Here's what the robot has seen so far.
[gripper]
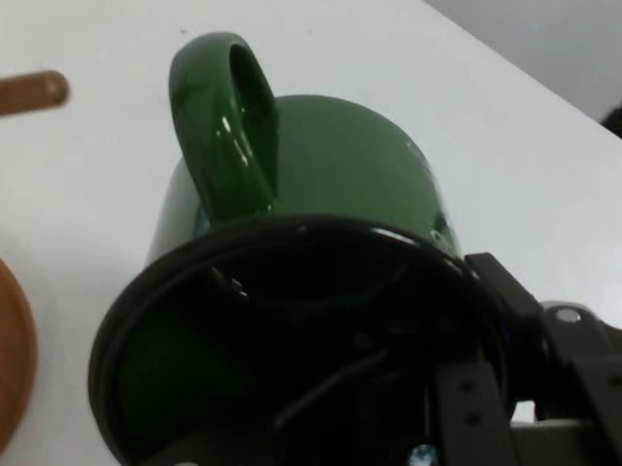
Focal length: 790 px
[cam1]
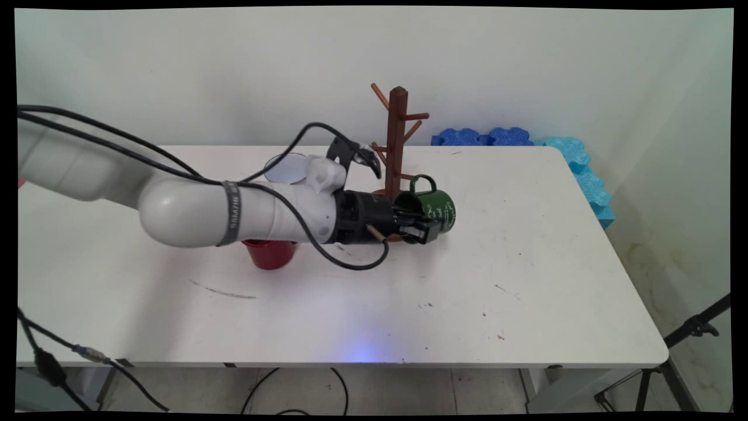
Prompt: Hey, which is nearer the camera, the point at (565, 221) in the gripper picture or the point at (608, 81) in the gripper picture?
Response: That would be the point at (565, 221) in the gripper picture.

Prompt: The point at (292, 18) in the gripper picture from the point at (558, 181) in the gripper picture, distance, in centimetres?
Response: Looks like 19.2cm.

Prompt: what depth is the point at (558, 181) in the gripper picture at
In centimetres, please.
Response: That's 46.9cm.

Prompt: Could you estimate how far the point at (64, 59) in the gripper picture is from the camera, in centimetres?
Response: I'd estimate 39.9cm.

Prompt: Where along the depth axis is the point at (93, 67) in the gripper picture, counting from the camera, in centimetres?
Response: Close to 40.3cm.

